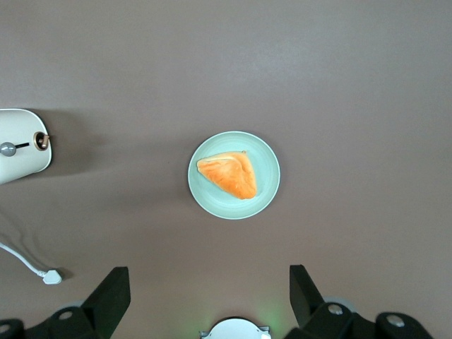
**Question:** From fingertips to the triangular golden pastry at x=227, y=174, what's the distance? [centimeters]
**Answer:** Looks like 41.6 cm.

